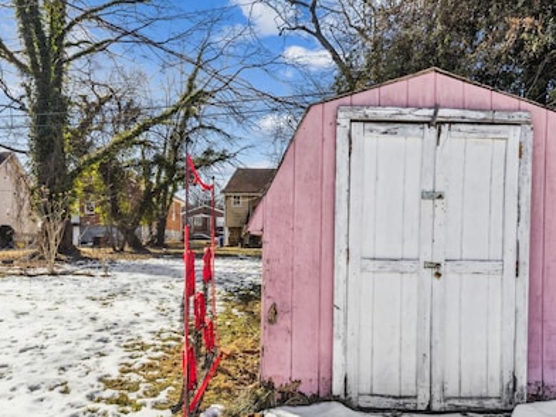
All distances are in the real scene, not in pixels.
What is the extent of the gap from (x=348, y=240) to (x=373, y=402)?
1418 mm

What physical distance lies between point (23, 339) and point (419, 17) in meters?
8.06

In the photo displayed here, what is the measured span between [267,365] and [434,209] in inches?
79.7

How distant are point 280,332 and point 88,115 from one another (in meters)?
17.5

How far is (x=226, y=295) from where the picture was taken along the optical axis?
9365mm

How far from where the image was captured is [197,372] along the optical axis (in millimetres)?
4507

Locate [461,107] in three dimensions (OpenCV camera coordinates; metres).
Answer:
(1.64, -0.91, 3.83)

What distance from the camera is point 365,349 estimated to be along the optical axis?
3.74m

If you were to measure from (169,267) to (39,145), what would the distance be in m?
6.89

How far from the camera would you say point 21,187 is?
49.8 feet

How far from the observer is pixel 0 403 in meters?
3.64

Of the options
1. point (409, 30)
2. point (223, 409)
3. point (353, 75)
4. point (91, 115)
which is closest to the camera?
point (223, 409)

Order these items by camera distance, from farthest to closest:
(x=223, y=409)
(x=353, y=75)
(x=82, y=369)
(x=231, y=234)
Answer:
(x=231, y=234) → (x=353, y=75) → (x=82, y=369) → (x=223, y=409)

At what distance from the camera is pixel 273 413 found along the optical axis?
3588 millimetres

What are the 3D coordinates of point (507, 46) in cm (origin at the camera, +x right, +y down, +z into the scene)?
(338, -240, 633)

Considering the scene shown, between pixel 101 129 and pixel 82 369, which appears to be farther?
pixel 101 129

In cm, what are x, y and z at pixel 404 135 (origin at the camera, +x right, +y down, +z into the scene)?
(112, -65, 379)

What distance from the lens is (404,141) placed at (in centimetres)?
380

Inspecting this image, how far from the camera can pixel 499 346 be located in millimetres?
3747

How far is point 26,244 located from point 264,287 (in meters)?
14.7

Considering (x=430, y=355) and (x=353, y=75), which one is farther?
(x=353, y=75)

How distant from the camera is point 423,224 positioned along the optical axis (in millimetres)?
3764
